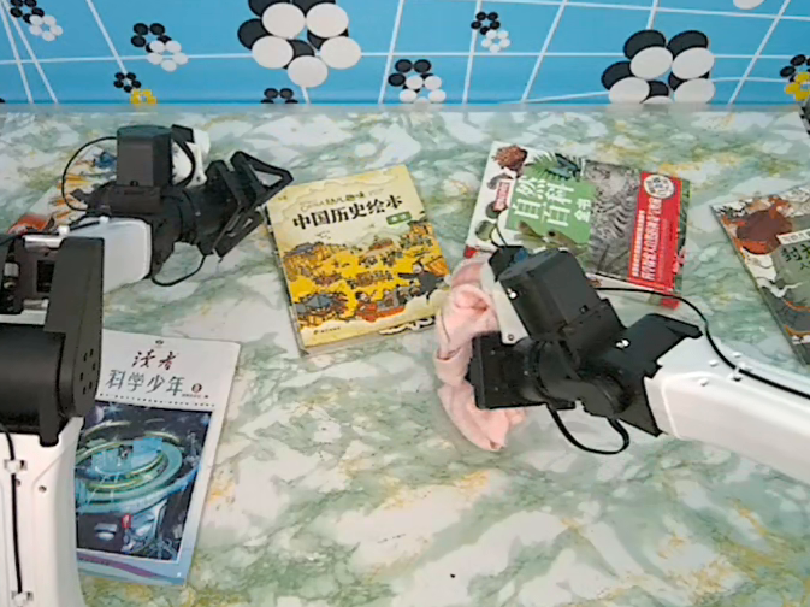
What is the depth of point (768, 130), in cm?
120.0
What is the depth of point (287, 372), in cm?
97.8
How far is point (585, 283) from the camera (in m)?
0.705
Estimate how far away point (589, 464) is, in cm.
91.1
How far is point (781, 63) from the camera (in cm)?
119.6
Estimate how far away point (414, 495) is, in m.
0.888
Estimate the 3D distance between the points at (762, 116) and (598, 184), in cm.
29.0
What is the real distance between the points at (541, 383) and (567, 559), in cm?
21.4
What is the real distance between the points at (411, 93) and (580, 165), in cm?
26.2
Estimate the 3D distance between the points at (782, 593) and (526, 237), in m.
0.437
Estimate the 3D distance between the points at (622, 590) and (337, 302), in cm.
41.0
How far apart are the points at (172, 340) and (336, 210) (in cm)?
25.6
